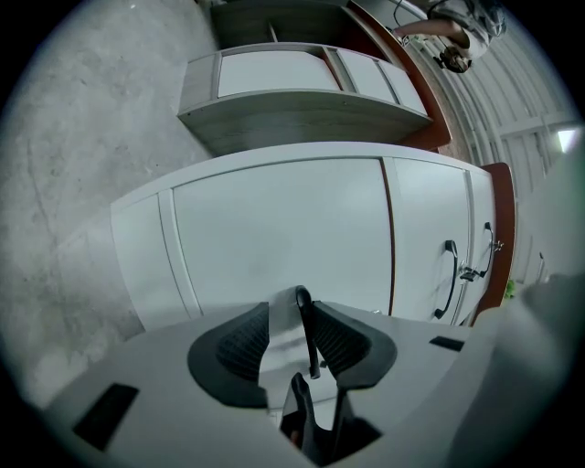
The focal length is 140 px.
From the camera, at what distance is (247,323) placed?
78mm

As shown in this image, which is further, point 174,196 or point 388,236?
point 388,236

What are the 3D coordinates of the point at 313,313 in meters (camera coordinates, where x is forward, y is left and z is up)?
(0.103, -0.018, -0.062)

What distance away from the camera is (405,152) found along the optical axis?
98 mm

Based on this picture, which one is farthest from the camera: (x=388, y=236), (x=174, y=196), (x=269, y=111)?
(x=269, y=111)

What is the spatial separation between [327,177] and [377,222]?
5.5 centimetres

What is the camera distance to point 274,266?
0.317 feet

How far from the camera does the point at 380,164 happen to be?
9.7cm

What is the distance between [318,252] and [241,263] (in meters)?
0.056

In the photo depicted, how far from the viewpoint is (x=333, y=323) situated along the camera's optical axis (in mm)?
79

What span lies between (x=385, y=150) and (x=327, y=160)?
0.059 m

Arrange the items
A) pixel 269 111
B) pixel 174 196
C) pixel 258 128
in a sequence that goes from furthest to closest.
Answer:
1. pixel 258 128
2. pixel 269 111
3. pixel 174 196

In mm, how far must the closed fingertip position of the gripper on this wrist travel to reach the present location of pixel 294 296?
13

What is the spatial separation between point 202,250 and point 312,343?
0.396 feet

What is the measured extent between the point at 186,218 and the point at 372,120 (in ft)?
1.637

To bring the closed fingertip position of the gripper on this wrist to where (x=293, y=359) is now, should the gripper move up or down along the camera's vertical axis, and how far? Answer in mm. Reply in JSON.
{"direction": "down", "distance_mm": 67}

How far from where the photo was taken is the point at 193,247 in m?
0.089

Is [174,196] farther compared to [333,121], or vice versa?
[333,121]

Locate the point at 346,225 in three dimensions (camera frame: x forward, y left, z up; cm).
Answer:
(9.9, -4.1, 0.8)

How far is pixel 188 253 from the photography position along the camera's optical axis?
89 millimetres

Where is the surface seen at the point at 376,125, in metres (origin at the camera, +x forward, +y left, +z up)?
(0.324, -0.265, 0.346)

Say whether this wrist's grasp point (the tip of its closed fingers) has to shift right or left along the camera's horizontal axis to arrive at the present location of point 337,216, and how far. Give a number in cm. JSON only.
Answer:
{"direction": "right", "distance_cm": 2.6}

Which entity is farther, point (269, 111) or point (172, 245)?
point (269, 111)

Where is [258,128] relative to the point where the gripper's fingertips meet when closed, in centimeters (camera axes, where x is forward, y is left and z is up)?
(19.6, 9.6, 33.8)

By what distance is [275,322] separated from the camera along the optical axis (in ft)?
0.333

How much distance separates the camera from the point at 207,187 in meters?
0.086
